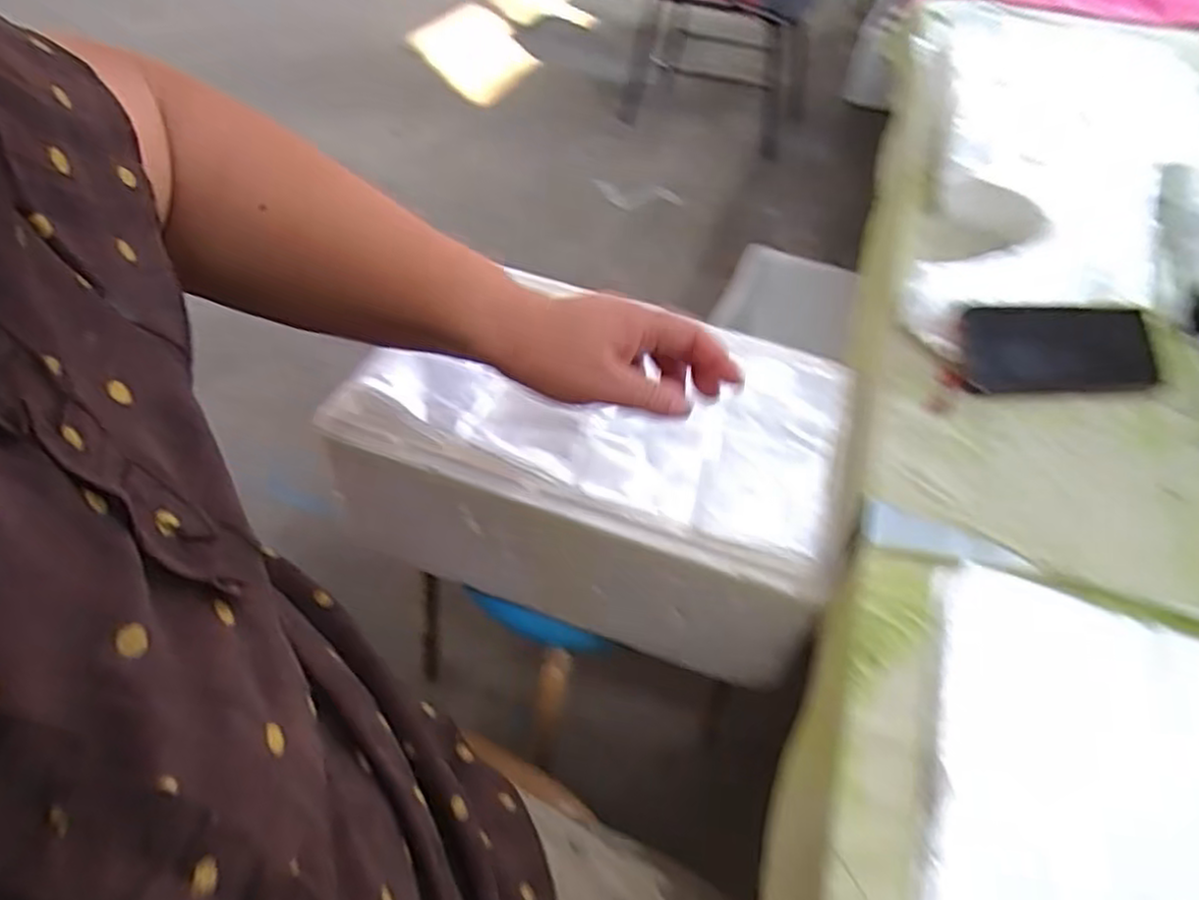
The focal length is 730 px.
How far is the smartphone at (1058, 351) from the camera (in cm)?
58.0
